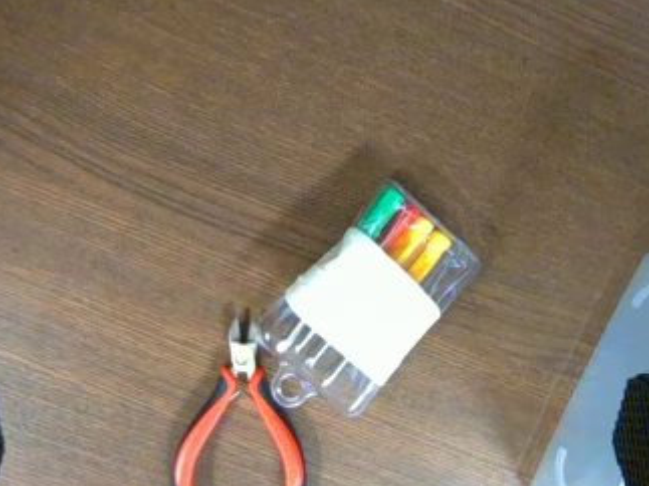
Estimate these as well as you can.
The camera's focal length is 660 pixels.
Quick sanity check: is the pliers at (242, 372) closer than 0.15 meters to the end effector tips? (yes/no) No.
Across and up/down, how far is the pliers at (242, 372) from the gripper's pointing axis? 0.039 meters to the left and 0.176 meters down.
